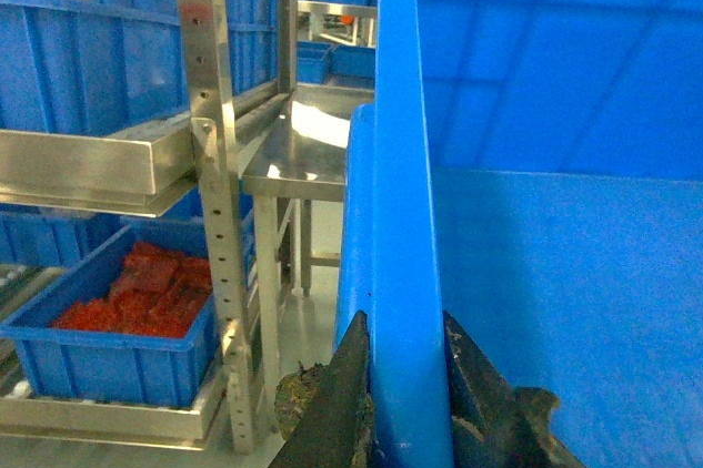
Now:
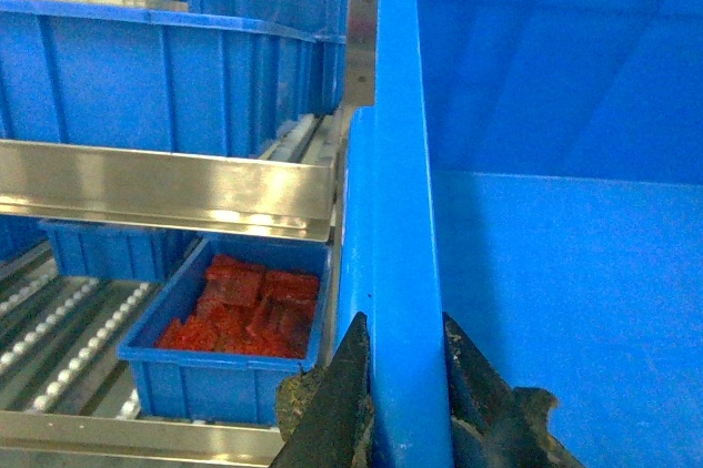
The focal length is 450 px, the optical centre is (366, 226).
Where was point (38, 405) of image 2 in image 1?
out of view
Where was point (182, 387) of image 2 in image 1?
[66, 365]
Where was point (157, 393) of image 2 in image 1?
[42, 372]
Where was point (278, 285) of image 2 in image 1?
[193, 271]
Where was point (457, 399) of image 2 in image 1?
on the gripper
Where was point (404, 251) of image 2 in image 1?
moved
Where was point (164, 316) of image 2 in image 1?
[67, 299]
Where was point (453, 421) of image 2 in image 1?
on the gripper
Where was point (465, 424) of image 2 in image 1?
on the gripper
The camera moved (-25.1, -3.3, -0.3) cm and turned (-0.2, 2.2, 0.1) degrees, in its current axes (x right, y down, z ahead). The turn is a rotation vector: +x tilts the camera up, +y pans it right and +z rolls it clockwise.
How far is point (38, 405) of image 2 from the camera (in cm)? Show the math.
Same point in image 1: out of view, so can't triangulate
Estimated depth ≈ 85.6 cm
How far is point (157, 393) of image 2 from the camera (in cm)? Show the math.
Same point in image 1: (42, 372)
Lens distortion: small
With the camera's turn undone = (42, 372) rotated by (0.2, -2.2, -0.1) degrees = (16, 375)
Disparity in x = 16 - 157 = -141 px
Pixels from centre = 16 - 366 = -350 px
Depth = (focal length × move right - pixels from centre × move ahead) / disparity = (450 × (-25.1) - (-350) × (-0.3)) / (-141) = (-11295 - 105) / (-141) = -11400 / (-141) = 80.9 cm
